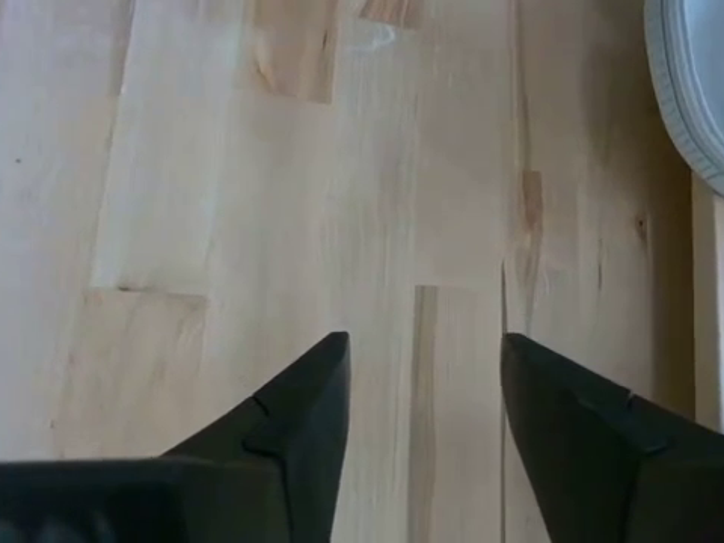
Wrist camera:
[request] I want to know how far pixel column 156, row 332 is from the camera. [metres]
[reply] 0.196 m
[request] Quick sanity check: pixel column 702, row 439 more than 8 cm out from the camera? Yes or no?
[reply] No
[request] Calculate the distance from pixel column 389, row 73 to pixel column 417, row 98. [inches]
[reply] 0.7 in
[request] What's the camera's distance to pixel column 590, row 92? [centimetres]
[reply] 26.3 cm
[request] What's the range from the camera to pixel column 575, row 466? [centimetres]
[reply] 7.3 cm
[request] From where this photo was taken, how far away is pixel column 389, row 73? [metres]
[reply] 0.237 m
